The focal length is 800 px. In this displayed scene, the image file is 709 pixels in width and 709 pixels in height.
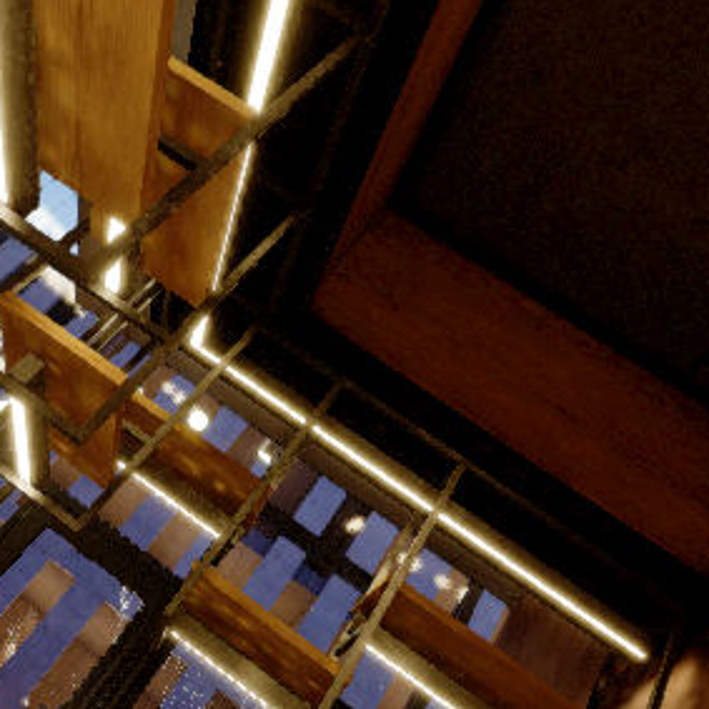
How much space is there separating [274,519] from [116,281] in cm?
485

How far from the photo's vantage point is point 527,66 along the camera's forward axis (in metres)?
3.22

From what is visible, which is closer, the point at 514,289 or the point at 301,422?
the point at 301,422

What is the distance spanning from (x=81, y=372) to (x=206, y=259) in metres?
0.48

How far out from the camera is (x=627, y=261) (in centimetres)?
359

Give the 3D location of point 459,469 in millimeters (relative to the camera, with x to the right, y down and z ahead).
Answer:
(409, 465, 3319)

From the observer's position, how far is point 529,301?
3886mm

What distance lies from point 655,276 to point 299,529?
413 centimetres

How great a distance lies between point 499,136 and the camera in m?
3.47

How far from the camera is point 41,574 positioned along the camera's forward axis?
2421 cm

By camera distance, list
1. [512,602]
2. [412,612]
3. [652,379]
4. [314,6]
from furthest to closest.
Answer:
1. [512,602]
2. [652,379]
3. [412,612]
4. [314,6]

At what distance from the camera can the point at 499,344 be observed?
368cm

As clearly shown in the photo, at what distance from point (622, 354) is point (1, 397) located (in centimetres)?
2411

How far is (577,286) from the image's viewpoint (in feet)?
12.5

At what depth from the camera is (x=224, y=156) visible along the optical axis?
1770 mm

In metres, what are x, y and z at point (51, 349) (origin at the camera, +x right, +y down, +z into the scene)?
(-0.87, -0.02, 2.21)

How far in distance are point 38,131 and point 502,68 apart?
219cm

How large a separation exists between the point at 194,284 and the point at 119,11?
116 centimetres

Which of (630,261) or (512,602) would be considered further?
(512,602)

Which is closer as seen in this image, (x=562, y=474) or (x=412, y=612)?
(x=412, y=612)

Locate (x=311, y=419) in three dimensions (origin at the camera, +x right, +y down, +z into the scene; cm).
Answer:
(-18, 26, 323)

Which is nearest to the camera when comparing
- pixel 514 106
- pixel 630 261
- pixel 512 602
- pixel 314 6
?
pixel 314 6

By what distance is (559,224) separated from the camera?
11.9 feet
